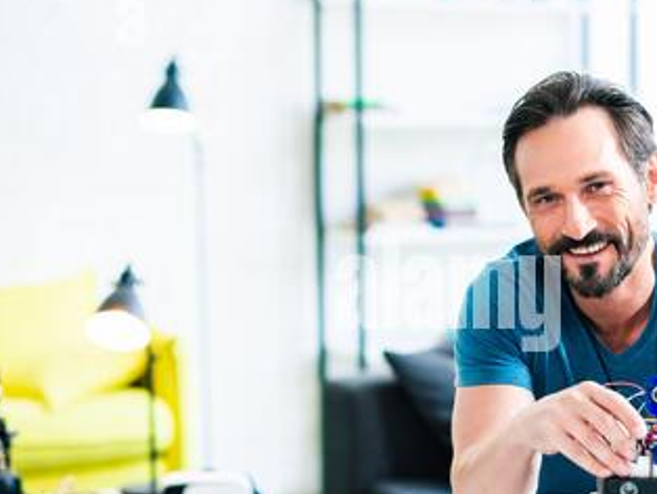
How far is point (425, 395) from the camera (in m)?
2.44
